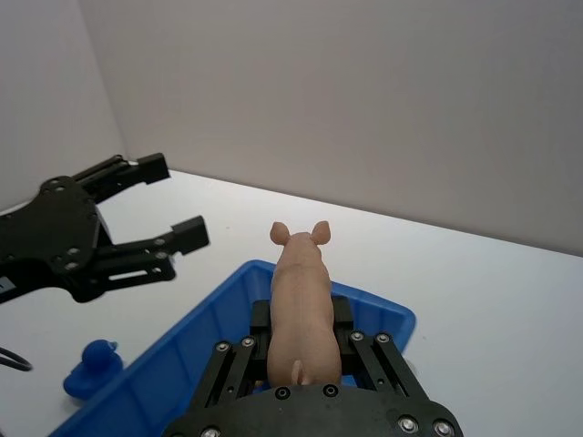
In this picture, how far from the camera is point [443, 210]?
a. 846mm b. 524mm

b.

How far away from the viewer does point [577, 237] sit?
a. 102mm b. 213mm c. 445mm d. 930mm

c.

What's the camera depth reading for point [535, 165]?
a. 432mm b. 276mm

a.

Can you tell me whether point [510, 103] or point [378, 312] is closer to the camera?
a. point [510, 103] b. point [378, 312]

b.

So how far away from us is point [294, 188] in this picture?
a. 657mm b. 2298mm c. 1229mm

a.

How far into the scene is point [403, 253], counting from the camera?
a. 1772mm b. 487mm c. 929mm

b.

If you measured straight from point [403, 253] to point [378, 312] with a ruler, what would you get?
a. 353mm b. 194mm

b.

